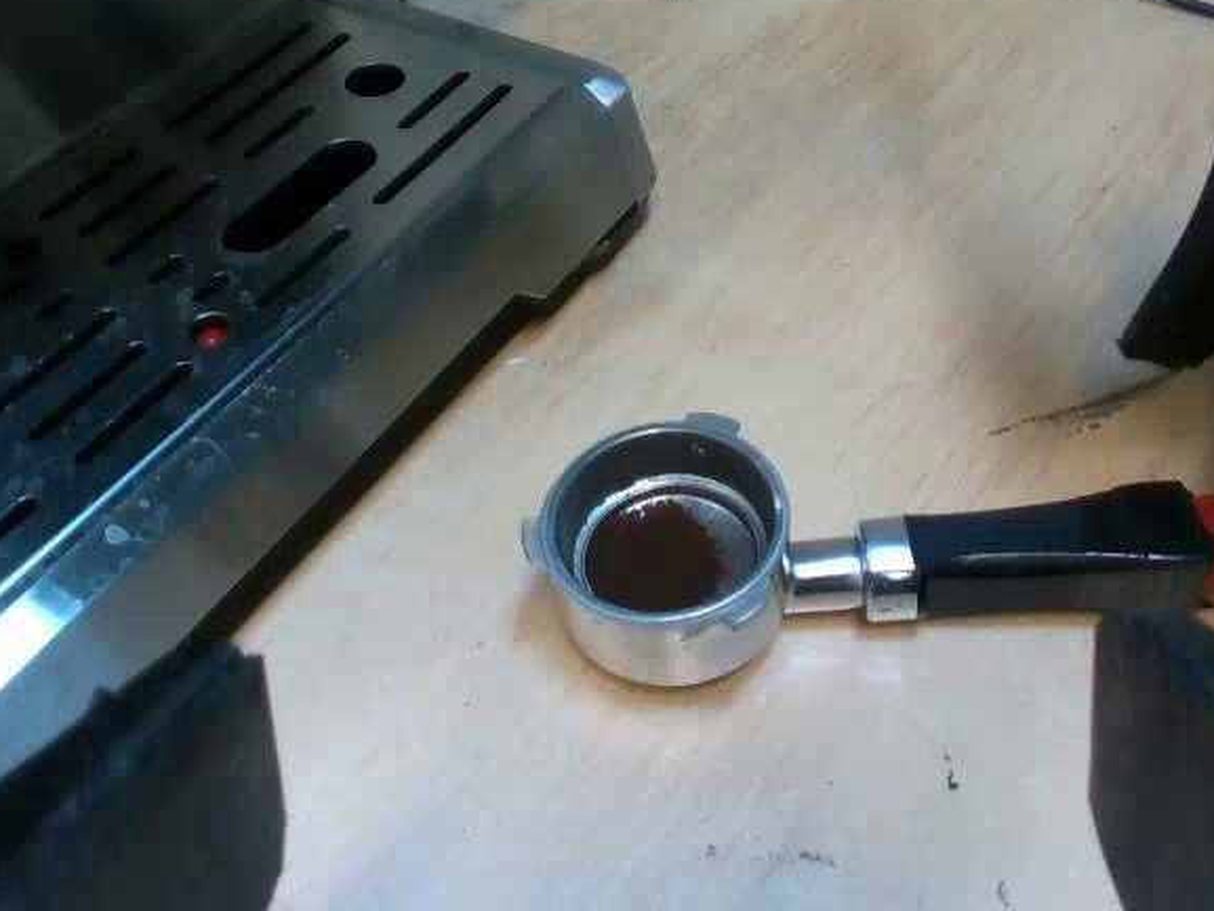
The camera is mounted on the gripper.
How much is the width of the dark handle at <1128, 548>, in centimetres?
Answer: It measures about 2.6 centimetres.
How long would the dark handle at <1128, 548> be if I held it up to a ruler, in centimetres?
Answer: Roughly 7.0 centimetres.
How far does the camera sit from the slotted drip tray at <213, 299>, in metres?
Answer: Looks like 0.332 metres.
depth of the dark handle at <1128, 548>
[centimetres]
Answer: Depth: 30.6 centimetres.
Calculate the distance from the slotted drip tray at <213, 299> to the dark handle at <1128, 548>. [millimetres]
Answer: I'd say 237 millimetres.
